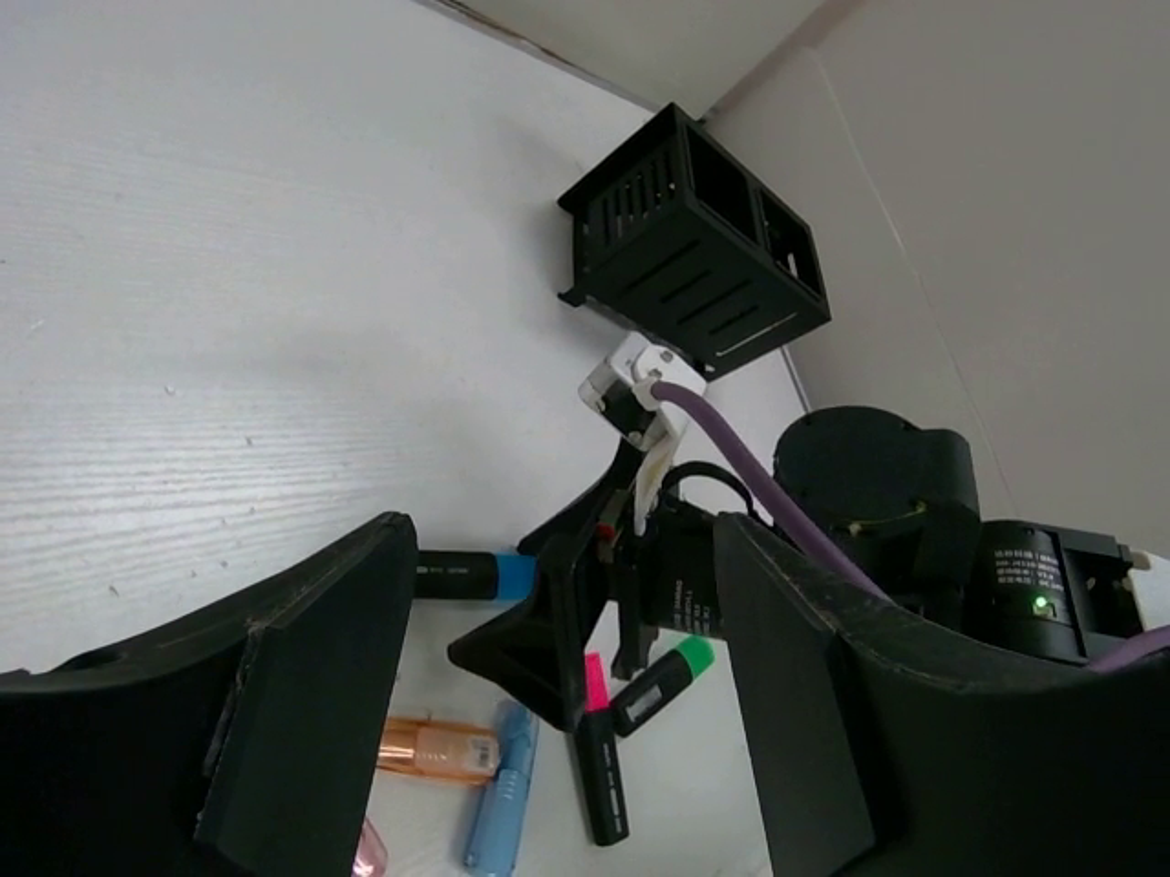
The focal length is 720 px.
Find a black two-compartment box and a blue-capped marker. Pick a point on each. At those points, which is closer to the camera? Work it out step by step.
Black two-compartment box: at (688, 251), depth ≈ 51.0 cm
Blue-capped marker: at (448, 574), depth ≈ 37.3 cm
Compare the depths: 37.3 < 51.0
Closer: blue-capped marker
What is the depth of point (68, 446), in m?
0.287
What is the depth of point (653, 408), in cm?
28.4
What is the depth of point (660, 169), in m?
0.514
